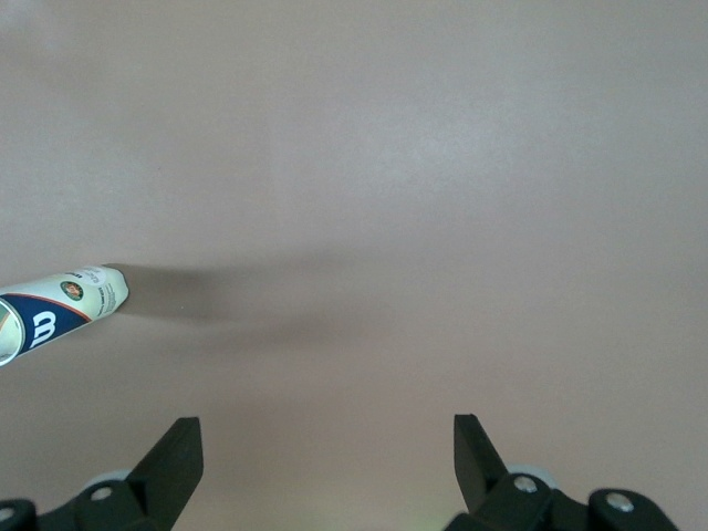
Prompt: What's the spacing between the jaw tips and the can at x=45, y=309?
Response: 17.3 in

